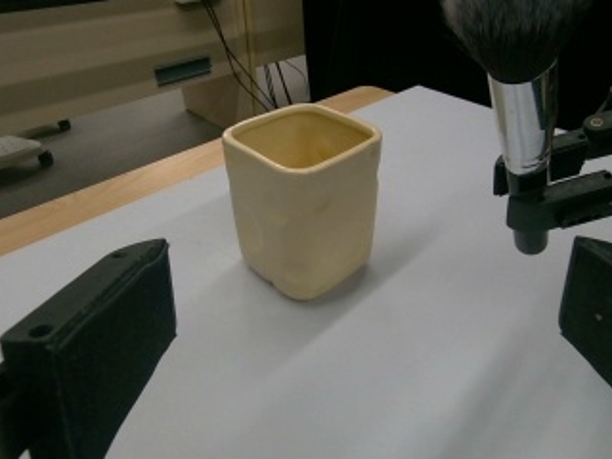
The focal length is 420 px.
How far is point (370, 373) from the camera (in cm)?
25.1
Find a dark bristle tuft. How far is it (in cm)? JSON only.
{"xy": [513, 33], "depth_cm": 10.8}
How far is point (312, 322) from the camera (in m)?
0.283
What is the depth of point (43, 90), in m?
1.195
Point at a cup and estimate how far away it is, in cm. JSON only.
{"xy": [299, 150], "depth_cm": 31.4}
